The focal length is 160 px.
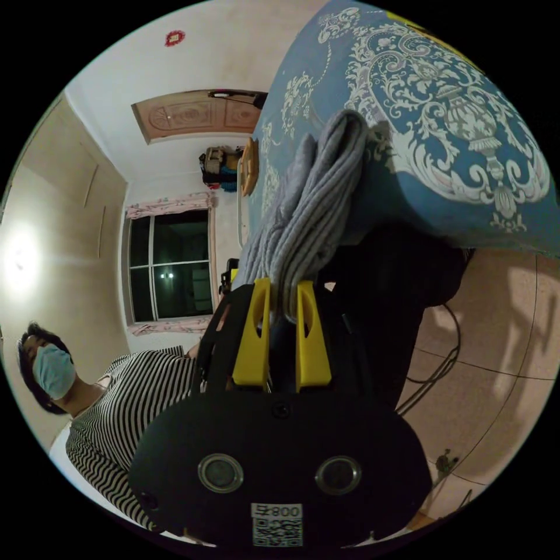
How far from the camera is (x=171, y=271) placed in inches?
120.82

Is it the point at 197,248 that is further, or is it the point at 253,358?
the point at 197,248

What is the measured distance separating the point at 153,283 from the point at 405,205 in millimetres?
4058

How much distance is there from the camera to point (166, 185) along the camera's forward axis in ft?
8.60

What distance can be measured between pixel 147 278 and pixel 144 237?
922 mm

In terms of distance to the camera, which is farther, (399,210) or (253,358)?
(399,210)

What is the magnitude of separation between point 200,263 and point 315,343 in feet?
12.00

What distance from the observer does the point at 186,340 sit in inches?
112.74

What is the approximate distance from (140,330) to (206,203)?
2976mm

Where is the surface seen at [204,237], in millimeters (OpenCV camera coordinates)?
(-1670, -1022, 3212)

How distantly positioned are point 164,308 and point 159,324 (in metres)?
0.39

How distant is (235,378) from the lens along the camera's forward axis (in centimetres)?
5.9

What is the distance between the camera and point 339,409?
0.04 m

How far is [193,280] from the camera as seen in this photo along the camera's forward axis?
322.5 cm

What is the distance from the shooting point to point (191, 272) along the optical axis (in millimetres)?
3205

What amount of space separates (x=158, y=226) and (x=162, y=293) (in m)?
1.48

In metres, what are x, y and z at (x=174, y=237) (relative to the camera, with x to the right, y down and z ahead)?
(-2.343, -1.047, 3.036)

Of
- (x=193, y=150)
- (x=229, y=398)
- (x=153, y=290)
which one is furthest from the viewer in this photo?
(x=153, y=290)

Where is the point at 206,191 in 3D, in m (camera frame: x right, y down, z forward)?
(-1.611, -1.988, 2.934)

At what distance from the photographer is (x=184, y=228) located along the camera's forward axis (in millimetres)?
3076

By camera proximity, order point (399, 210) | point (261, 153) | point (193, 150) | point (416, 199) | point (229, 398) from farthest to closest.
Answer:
point (193, 150)
point (261, 153)
point (399, 210)
point (416, 199)
point (229, 398)

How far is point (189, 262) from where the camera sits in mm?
3182

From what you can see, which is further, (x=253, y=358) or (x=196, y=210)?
(x=196, y=210)
